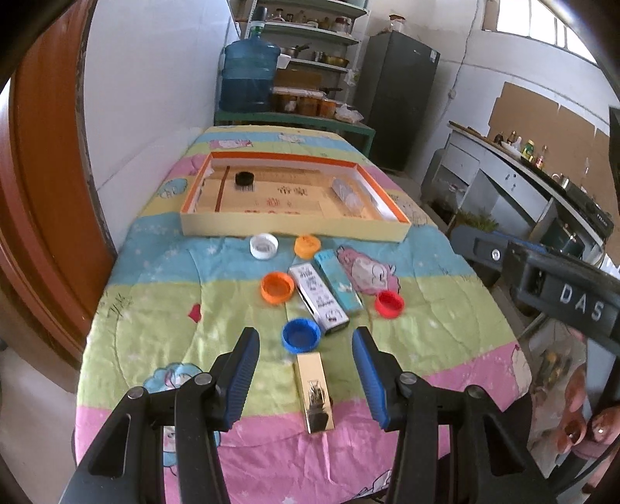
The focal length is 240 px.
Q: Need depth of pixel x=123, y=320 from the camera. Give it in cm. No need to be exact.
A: 16 cm
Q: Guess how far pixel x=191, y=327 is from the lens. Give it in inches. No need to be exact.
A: 7 in
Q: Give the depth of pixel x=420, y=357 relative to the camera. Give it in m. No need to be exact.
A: 0.20 m
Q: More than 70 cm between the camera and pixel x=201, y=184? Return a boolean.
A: false
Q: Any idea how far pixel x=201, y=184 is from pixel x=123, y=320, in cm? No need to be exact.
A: 24 cm
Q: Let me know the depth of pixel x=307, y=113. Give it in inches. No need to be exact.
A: 40 in
